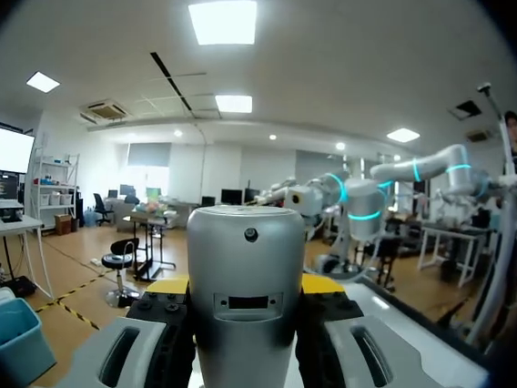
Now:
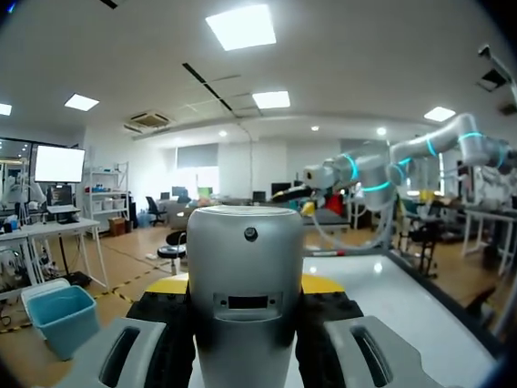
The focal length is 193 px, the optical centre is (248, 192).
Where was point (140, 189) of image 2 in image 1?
[88, 185]
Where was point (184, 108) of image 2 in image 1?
[142, 102]
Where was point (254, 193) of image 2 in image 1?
[203, 198]
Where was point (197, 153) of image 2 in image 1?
[150, 151]
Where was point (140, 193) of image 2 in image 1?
[88, 189]
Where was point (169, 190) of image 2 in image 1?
[117, 188]
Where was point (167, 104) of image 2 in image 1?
[127, 96]
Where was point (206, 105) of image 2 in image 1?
[165, 101]
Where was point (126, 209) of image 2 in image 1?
[72, 205]
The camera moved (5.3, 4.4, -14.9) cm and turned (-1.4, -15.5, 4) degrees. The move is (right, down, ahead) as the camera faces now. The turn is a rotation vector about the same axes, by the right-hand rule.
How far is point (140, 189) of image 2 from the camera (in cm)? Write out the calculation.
In image 1: (88, 185)
Lens distortion: too large to triangulate
Depth ≈ 481.0 cm
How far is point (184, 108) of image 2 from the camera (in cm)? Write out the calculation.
In image 1: (142, 102)
Lens distortion: too large to triangulate
Depth ≈ 338.2 cm
